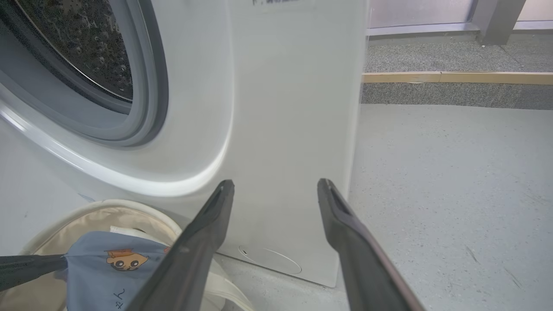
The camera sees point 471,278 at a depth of 353mm.
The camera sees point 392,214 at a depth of 469mm.
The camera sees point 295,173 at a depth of 171mm.
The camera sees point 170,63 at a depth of 161mm.
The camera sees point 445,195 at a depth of 477mm.
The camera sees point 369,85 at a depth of 733mm.
